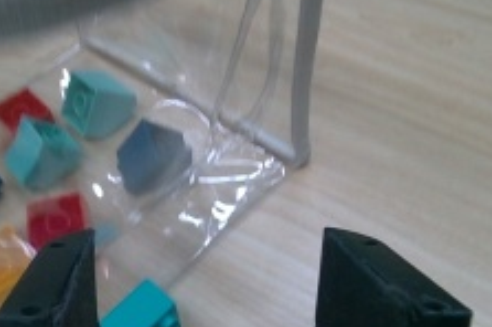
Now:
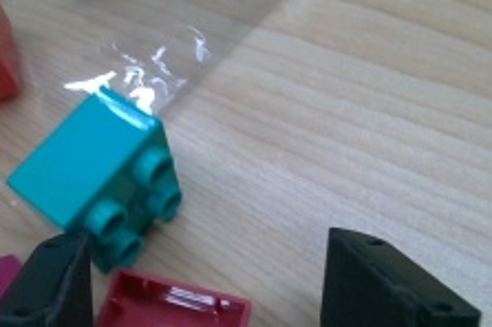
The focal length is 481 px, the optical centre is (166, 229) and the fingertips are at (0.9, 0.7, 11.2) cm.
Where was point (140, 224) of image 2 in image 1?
out of view
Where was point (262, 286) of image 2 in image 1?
out of view
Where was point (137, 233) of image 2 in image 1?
out of view
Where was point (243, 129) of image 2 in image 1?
[219, 291]
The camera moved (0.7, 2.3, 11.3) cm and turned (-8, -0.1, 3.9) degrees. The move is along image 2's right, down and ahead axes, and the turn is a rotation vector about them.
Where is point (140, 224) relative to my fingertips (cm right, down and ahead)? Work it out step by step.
In image 1: out of view, so can't triangulate
Depth ~ 11.8 cm
Right of the camera = (x - centre x) * depth / focal length = (140 - 166) * 11.8 / 481 = -0.6 cm
Down from the camera = (y - centre y) * depth / focal length = (224 - 229) * 11.8 / 481 = -0.1 cm
From the fingertips = (right, down, depth) - fingertips = (-0.6, -0.1, 11.8) - (0.9, 0.7, 11.2) = (-1.5, -0.8, 0.6) cm
Would the fingertips close on that exact spot? maybe
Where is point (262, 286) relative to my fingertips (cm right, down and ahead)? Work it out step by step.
In image 1: out of view, so can't triangulate
Depth ~ 11.7 cm
Right of the camera = (x - centre x) * depth / focal length = (262 - 166) * 11.7 / 481 = 2.3 cm
Down from the camera = (y - centre y) * depth / focal length = (286 - 229) * 11.7 / 481 = 1.4 cm
From the fingertips = (right, down, depth) - fingertips = (2.3, 1.4, 11.7) - (0.9, 0.7, 11.2) = (1.4, 0.7, 0.5) cm
Would the fingertips close on that exact spot? yes
